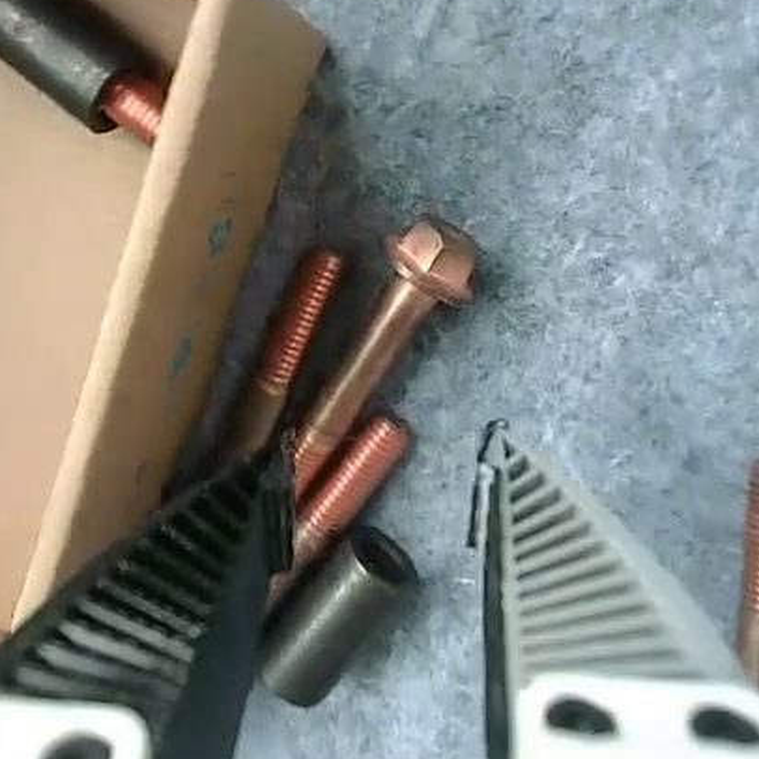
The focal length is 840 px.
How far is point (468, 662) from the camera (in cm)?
17.5
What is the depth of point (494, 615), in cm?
9.4
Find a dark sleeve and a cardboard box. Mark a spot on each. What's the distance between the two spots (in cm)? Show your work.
Dark sleeve: at (335, 612), depth ~ 16.4 cm
Cardboard box: at (146, 350), depth ~ 13.2 cm
Offset across the image ~ 5.9 cm
Depth offset = 16.4 - 13.2 = 3.2 cm
Straight-line distance = sqrt(offset across the image**2 + depth offset**2) = sqrt(5.9**2 + 3.2**2) = 6.7 cm
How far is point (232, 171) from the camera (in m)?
0.14
